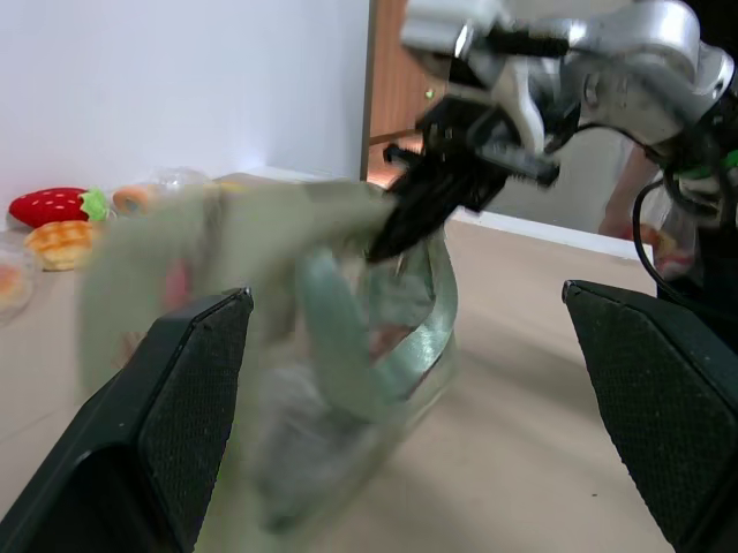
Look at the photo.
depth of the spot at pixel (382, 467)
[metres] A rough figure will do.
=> I'd estimate 0.28 metres.
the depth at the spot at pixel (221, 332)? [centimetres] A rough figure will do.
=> 9 centimetres from the camera.
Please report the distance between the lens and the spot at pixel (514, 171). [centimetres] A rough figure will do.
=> The depth is 23 centimetres.
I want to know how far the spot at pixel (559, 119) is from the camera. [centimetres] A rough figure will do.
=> Roughly 26 centimetres from the viewpoint.
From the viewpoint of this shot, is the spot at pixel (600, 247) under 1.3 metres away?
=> Yes.
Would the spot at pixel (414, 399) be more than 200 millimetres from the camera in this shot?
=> Yes.
